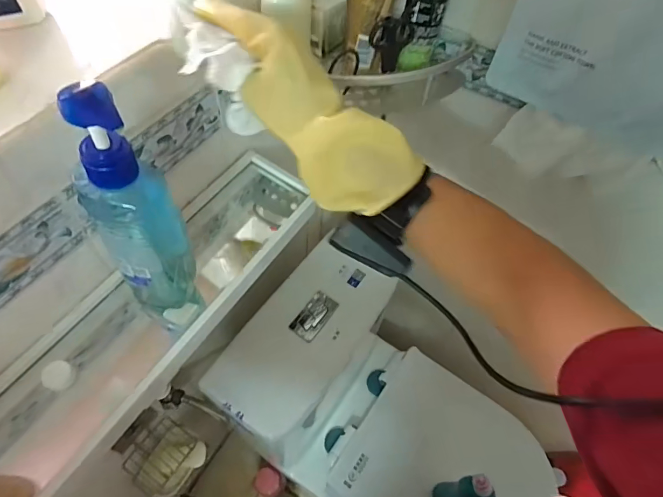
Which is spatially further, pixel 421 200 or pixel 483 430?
pixel 483 430

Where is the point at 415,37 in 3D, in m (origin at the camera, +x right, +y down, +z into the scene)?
(0.105, -0.262, 0.523)

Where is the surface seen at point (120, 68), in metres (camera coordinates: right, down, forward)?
(-0.179, -0.153, 0.355)

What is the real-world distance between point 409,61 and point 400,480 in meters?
0.812

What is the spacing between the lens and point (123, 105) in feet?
1.211

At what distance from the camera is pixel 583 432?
241 mm

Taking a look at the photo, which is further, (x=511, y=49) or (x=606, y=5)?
(x=511, y=49)

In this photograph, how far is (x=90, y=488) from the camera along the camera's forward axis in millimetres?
1218

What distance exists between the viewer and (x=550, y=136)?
18.27 inches

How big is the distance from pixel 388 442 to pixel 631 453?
0.794 meters

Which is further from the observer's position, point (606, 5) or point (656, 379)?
point (606, 5)

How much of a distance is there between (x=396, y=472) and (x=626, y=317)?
75.5 cm

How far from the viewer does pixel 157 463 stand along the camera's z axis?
750 mm

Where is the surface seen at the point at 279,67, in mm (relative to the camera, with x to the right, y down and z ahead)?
(-43, -149, 344)

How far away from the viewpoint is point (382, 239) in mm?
356

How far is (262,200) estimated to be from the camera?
71.1 cm

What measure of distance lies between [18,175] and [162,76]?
0.152 metres

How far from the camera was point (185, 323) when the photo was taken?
1.497ft

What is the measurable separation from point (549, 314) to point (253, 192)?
51.2 centimetres

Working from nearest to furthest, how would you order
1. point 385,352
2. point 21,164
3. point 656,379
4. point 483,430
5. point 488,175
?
1. point 656,379
2. point 21,164
3. point 488,175
4. point 483,430
5. point 385,352

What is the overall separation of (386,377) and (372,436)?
5.38 inches

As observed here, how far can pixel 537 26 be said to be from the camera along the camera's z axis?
0.400 m

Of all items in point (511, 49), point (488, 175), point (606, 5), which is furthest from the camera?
point (488, 175)
